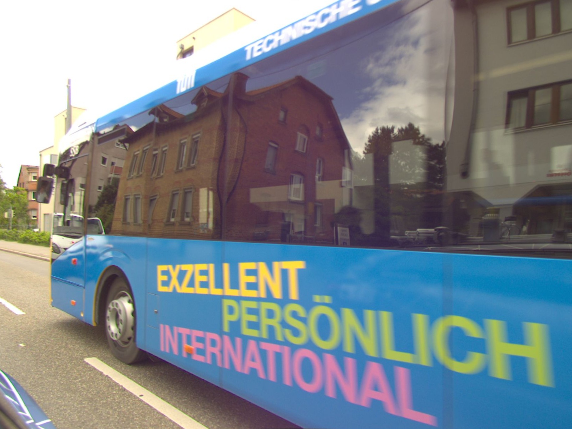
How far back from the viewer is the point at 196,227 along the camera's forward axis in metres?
3.20

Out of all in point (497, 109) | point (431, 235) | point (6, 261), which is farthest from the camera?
point (6, 261)

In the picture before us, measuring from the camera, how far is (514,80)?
215cm

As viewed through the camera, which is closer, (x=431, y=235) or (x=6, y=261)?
(x=431, y=235)

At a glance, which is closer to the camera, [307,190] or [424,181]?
[424,181]

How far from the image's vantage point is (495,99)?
3.18 meters

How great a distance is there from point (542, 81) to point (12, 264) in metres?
17.5

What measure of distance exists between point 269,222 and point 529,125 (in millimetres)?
2883

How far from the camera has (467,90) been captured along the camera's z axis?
2333 millimetres

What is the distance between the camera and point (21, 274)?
1130 cm

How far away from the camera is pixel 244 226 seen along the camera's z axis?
11.3ft

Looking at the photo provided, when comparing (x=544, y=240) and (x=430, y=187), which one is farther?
(x=430, y=187)

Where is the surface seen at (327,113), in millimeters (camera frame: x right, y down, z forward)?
(242, -570, 2056)

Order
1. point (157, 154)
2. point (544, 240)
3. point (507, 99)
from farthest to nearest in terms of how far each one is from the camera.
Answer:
point (157, 154), point (507, 99), point (544, 240)

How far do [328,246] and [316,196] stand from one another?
6.40ft

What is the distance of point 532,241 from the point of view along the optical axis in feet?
4.49

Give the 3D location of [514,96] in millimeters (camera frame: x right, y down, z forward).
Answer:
(2079, -1040, 3173)

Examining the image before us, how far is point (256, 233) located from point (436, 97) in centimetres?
199

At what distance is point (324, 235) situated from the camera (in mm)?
4019

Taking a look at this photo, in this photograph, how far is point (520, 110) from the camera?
3257 millimetres

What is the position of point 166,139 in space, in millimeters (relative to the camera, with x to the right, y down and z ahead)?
(-1439, -875, 4334)

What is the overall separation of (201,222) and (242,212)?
1.34ft

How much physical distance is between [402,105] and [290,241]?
2275 millimetres
